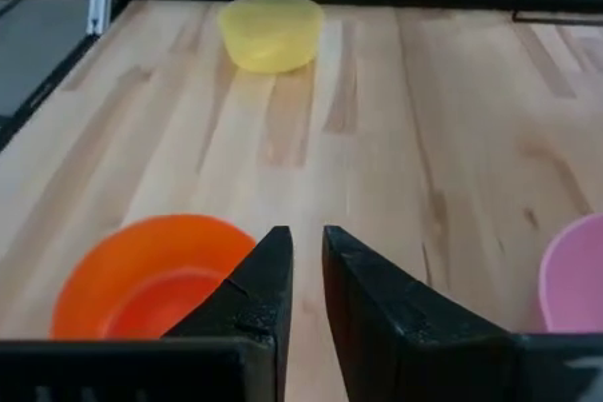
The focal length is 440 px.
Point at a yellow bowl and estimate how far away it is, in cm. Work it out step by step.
Position in the image: (269, 23)
Opposite edges: (222, 33), (318, 33)
Size in the image = 318 - 222 = 96 px
Actual size ~ 10.4 cm
Distance = focal length * actual size / size in the image = 440 * 10.4 / 96 = 47.7 cm
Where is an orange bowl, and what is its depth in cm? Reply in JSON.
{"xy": [157, 269], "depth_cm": 28.5}
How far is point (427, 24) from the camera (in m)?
0.554
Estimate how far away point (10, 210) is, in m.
0.339
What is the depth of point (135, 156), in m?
0.382
